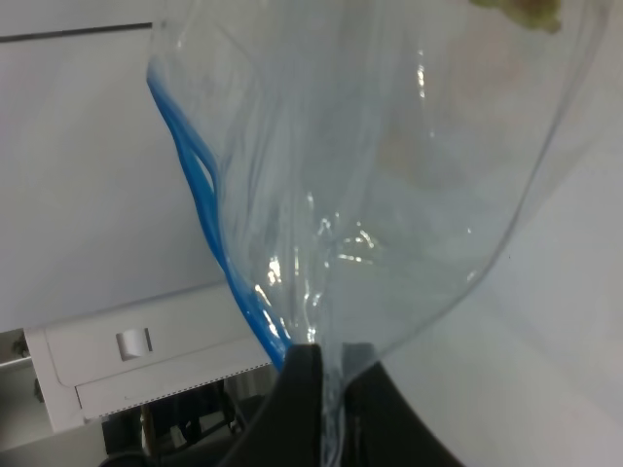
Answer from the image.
Which one is closer to the lens, point (x=469, y=388) or point (x=45, y=266), in this image?
point (x=469, y=388)
Which one is closer to the lens, point (x=51, y=368) or point (x=23, y=103), in this image?
point (x=23, y=103)
Which one is closer to the lens, point (x=102, y=227) or point (x=549, y=238), in this image?
point (x=549, y=238)
what depth is point (x=32, y=33) at
approx. 59.8 cm
What is the true 3D distance from point (x=51, y=368) to point (x=469, y=388)?
approx. 98.5 cm
What is the direct line distance between point (x=45, y=266) and point (x=102, y=227)?
approx. 8.4 cm
